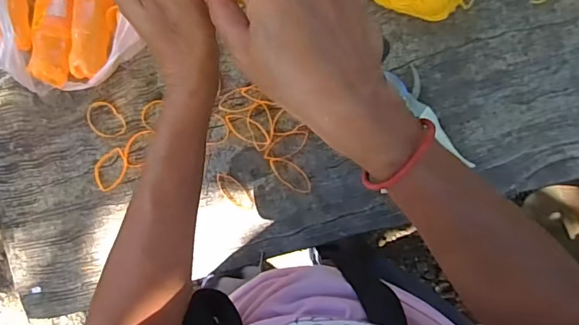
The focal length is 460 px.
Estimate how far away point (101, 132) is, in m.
0.629
